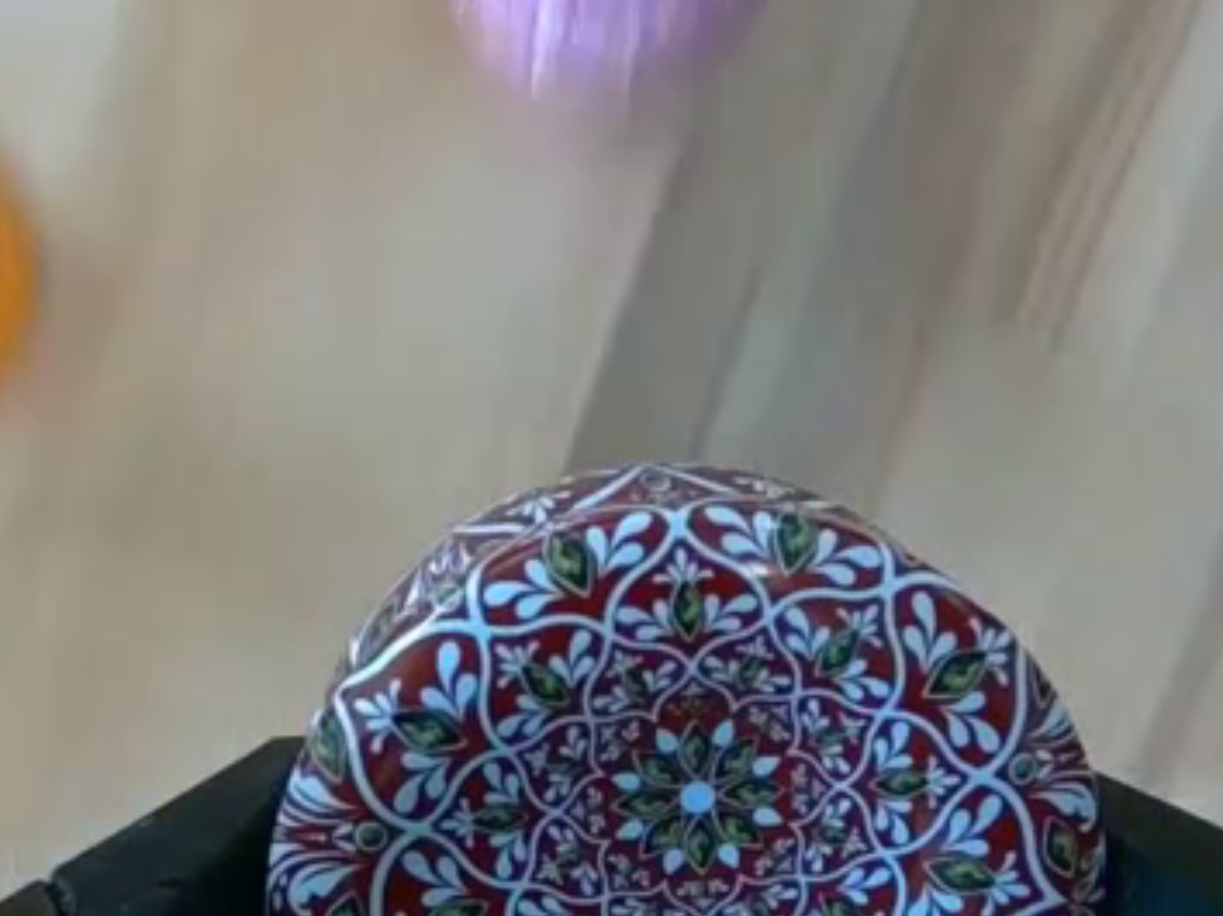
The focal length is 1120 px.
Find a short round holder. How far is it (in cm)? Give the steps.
Location: (692, 838)
Edges: (271, 850), (1107, 850)
Size in pixels = 1107 - 271 = 836 px
Actual size ≈ 6.1 cm
Depth = focal length · actual size / size in pixels = 1120 · 6.1 / 836 = 8.2 cm
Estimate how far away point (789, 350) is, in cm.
25.4
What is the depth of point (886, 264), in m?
0.255
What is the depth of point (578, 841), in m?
0.080
